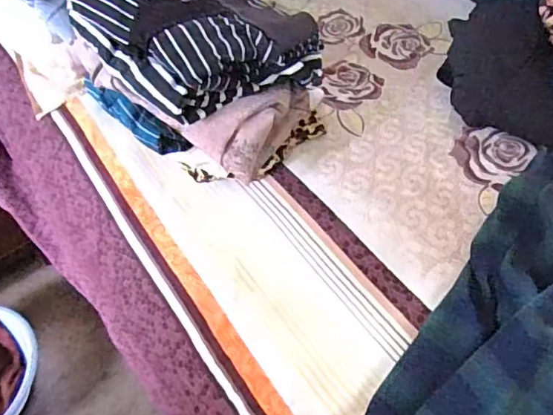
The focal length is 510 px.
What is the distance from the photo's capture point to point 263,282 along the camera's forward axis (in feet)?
1.902

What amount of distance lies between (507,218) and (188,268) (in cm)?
36.1

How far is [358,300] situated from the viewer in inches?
21.60

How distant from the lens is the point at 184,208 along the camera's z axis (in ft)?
2.147

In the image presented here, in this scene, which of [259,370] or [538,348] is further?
[259,370]

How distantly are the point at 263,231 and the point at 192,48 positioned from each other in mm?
223

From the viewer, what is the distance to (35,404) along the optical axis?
45.04 inches

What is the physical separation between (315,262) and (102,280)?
305 mm

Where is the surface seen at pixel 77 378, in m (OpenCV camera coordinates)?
(-0.448, 0.386, 1.164)

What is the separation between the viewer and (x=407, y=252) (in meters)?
0.572

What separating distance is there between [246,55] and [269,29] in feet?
0.242

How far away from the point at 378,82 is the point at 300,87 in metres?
0.187

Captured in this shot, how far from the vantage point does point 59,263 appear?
1.047 metres

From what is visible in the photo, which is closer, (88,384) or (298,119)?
(298,119)

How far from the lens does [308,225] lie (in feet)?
2.006

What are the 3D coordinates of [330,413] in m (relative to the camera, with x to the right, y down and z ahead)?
(0.052, 0.196, 0.490)

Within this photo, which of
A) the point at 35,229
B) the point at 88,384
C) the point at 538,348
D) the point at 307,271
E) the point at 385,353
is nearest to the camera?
the point at 538,348

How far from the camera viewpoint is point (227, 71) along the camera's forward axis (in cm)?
57.3

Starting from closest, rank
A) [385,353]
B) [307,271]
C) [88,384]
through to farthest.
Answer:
[385,353]
[307,271]
[88,384]

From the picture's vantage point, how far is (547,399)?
401 millimetres

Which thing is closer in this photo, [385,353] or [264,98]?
[385,353]

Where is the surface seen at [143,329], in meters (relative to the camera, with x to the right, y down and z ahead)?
(-0.164, 0.150, 0.636)

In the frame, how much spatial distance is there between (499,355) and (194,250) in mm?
350
